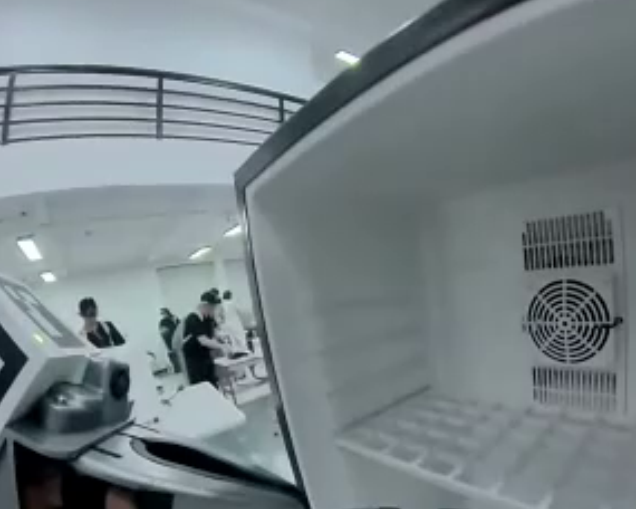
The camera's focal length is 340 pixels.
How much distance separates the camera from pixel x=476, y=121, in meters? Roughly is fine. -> Somewhere near 0.19 m.
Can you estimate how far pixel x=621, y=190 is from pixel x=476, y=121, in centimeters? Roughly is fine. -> My estimate is 16 cm.
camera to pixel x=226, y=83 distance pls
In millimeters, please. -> It's about 3999 mm away.
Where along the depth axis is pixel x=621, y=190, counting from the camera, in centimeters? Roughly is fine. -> About 21 cm from the camera.
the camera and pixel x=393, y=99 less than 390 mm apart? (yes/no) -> Yes
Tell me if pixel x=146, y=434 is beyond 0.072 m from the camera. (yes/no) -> Yes
